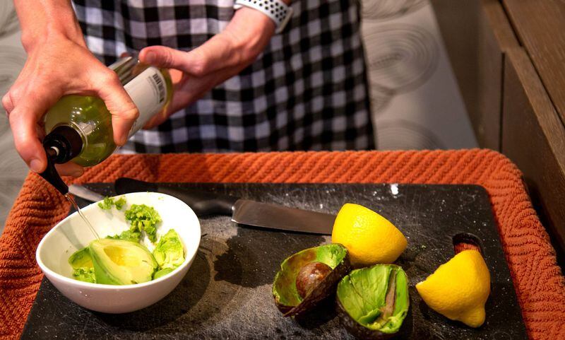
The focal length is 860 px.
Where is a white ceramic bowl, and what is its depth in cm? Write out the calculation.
Pixel: (116, 225)
Endpoints: (44, 273), (199, 229)
Size in the image = √((199 − 44)² + (273 − 229)²) = 161 px
Real size ≈ 16.7 cm
Distance = focal length × real size / size in the image = 860 × 16.7 / 161 = 89.2 cm
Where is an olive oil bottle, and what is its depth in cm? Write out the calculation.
Pixel: (94, 119)
Endpoints: (41, 173), (165, 70)
Size in the image = √((165 − 41)² + (173 − 70)²) = 161 px
Real size ≈ 17.4 cm
Distance = focal length × real size / size in the image = 860 × 17.4 / 161 = 92.9 cm
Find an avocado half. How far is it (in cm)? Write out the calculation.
Pixel: (320, 289)
Endpoints: (276, 304), (346, 248)
Size in the image = √((346 − 276)² + (304 − 248)²) = 90 px
Real size ≈ 9.2 cm
Distance = focal length × real size / size in the image = 860 × 9.2 / 90 = 87.9 cm
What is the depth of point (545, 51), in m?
1.031
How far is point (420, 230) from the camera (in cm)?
98.9
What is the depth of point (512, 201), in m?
1.004
